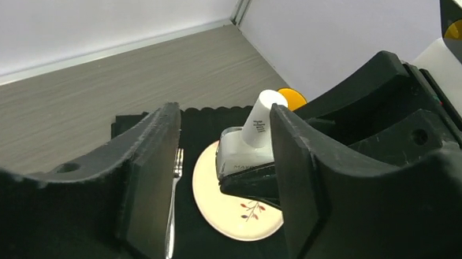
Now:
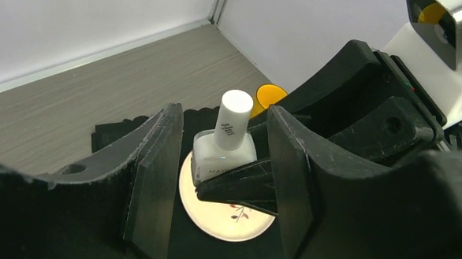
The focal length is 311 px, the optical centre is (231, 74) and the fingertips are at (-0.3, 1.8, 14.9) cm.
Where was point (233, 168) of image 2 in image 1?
[258, 165]
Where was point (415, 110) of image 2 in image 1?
[443, 124]
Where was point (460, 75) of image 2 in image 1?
out of view
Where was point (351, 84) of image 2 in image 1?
[376, 96]
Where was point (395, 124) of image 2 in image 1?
[421, 136]
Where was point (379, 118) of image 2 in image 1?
[405, 129]
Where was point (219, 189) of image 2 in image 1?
[242, 184]
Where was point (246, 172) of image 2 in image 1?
[269, 170]
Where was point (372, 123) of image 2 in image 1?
[398, 134]
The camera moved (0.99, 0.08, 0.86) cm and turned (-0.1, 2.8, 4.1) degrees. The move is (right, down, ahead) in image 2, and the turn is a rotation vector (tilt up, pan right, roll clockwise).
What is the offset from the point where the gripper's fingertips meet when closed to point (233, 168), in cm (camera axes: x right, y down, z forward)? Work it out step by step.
In image 1: (258, 165)
Lens distortion: small
Without the rotation = (258, 165) rotated by (0.1, -2.8, -4.1) degrees = (249, 162)
Shift in x = 249 - 233 = 16 px
Pixels from centre = 249 - 231 = 18 px
Depth = (focal length · move right - pixels from centre · move ahead) / shift = (311 · 0.99 - 18 · 0.86) / 16 = (307.89 - 15.48) / 16 = 292.41 / 16 = 18.3 cm
Right of the camera = (x - centre x) · depth / focal length = (233 - 231) · 18.3 / 311 = 0.1 cm
Down from the camera = (y - centre y) · depth / focal length = (168 - 74) · 18.3 / 311 = 5.5 cm
From the fingertips = (right, down, depth) - fingertips = (0.1, 5.5, 18.3) - (-0.3, 1.8, 14.9) = (0.4, 3.7, 3.4) cm
Would the fingertips close on that exact spot? no
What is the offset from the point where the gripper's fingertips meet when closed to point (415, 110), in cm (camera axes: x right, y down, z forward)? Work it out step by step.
In image 1: (443, 124)
Lens distortion: small
Without the rotation = (443, 124) rotated by (0.1, -2.8, -4.1) degrees = (424, 108)
Shift in x = 424 - 415 = 9 px, too small to triangulate
Depth ≈ 14.5 cm
Right of the camera = (x - centre x) · depth / focal length = (415 - 231) · 14.5 / 311 = 8.6 cm
Down from the camera = (y - centre y) · depth / focal length = (110 - 74) · 14.5 / 311 = 1.7 cm
From the fingertips = (right, down, depth) - fingertips = (8.6, 1.7, 14.5) - (-0.3, 1.8, 14.9) = (8.9, -0.1, -0.4) cm
Would the fingertips close on that exact spot? no
